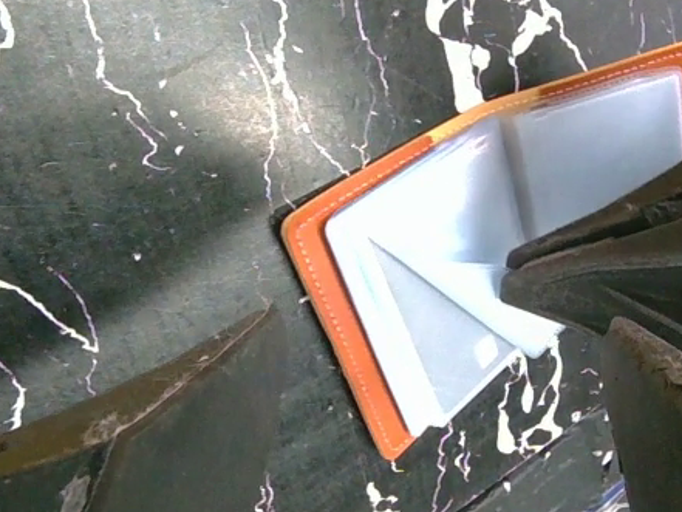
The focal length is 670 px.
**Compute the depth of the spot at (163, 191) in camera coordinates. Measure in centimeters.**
~17.9 centimeters

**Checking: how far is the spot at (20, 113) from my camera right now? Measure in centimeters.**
~15.8 centimeters

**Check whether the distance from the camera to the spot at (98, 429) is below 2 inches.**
No

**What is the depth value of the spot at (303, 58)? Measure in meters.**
~0.185 meters

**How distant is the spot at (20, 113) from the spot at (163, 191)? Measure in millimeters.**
~36 millimeters

